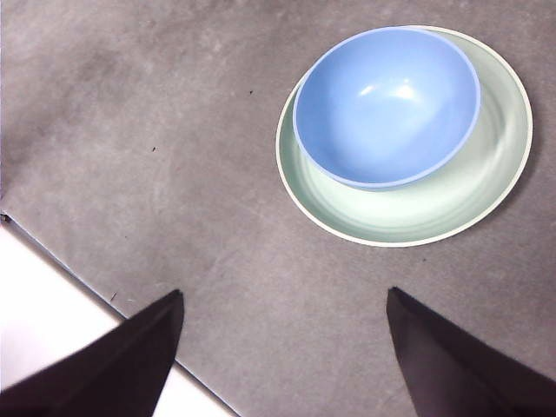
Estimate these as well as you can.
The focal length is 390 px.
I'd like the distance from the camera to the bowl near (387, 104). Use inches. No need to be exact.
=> roughly 14 inches
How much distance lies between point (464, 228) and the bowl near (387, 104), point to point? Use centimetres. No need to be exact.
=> roughly 14 centimetres
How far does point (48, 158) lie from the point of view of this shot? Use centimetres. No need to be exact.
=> roughly 47 centimetres
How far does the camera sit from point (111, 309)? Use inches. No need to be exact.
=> roughly 15 inches
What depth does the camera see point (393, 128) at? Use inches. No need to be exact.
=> roughly 14 inches
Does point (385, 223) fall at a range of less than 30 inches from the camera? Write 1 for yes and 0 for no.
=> 1
